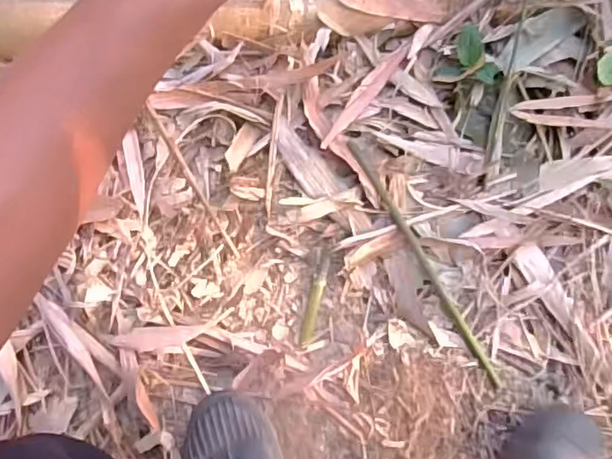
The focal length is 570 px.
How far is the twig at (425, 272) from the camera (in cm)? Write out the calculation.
Edges: (350, 142), (499, 388)
True size ≈ 32.2 cm
Size in the image = √((499 - 350)² + (388 - 142)²) = 288 px
Depth = focal length × true size / size in the image = 570 × 32.2 / 288 = 63.7 cm
